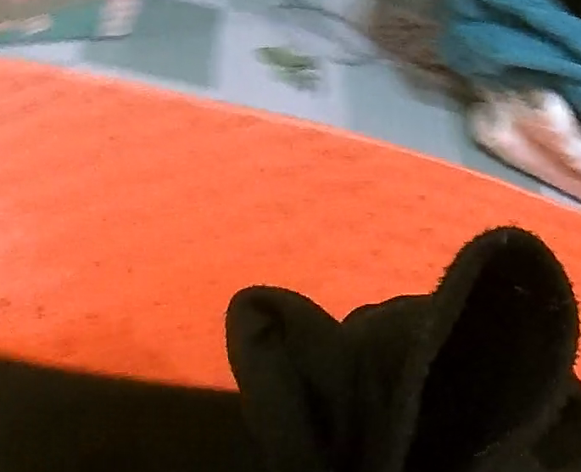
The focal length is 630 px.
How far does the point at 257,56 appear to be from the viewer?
1.545 ft

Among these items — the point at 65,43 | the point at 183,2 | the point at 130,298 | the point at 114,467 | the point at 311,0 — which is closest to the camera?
the point at 114,467

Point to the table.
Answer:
(491, 202)

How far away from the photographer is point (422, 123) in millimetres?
510

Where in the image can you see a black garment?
(421, 407)

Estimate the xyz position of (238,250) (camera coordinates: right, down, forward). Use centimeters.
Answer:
(-2.9, 0.8, 36.1)

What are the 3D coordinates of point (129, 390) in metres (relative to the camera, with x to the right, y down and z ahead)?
(-0.074, 0.067, 0.276)

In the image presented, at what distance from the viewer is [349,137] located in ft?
1.496

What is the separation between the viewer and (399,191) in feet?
1.462

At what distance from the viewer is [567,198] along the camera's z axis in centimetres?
54.7

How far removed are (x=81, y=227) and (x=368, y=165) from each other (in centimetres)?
20.7

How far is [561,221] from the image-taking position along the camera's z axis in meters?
0.518

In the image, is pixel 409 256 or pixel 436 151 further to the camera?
pixel 436 151

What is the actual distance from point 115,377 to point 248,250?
115mm

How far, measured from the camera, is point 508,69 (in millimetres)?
482

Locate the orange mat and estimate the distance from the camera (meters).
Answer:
(122, 205), 0.347 meters

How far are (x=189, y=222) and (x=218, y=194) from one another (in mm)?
30

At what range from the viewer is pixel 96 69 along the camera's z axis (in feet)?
1.310

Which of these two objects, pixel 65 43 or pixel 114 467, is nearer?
pixel 114 467

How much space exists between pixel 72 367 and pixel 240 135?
7.57 inches
